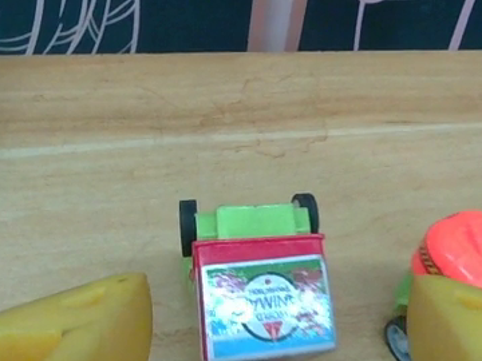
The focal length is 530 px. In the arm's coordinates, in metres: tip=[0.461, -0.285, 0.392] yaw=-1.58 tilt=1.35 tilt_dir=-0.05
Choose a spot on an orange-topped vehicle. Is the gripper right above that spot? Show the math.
Orange-topped vehicle: at (469, 248)
Going straight down, the gripper lands at: (272, 324)
Error right in the image ~ 0.048 m
Error up in the image ~ 0.023 m
Image right, in the arm's axes = (cos(yaw), sin(yaw)) = (cos(-1.58), sin(-1.58)) = (-0.009, -1.000)
Image up, in the arm's axes = (-sin(yaw), cos(yaw)) = (1.000, -0.009)
Move = error right * image right + error up * image up = 0.048 * (-0.009, -1.000) + 0.023 * (1.000, -0.009) = (0.023, -0.048) m
Target = tip + move = (0.461, -0.285) + (0.023, -0.048) = (0.484, -0.333) m
Distance to move = sqrt(0.023**2 + (-0.048)**2) = 0.053 m
Lined up (within 0.02 m)? 0.053 >= 0.02, so no
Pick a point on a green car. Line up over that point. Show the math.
Green car: at (291, 218)
Going straight down, the gripper lands at: (272, 324)
Error right in the image ~ 0.004 m
Error up in the image ~ 0.022 m
Image right, in the arm's axes = (cos(yaw), sin(yaw)) = (cos(-1.58), sin(-1.58)) = (-0.009, -1.000)
Image up, in the arm's axes = (-sin(yaw), cos(yaw)) = (1.000, -0.009)
Move = error right * image right + error up * image up = 0.004 * (-0.009, -1.000) + 0.022 * (1.000, -0.009) = (0.022, -0.004) m
Target = tip + move = (0.461, -0.285) + (0.022, -0.004) = (0.483, -0.289) m
Distance to move = sqrt(0.022**2 + (-0.004)**2) = 0.022 m
Lined up before the move (within 0.02 m)? 0.022 >= 0.02, so no
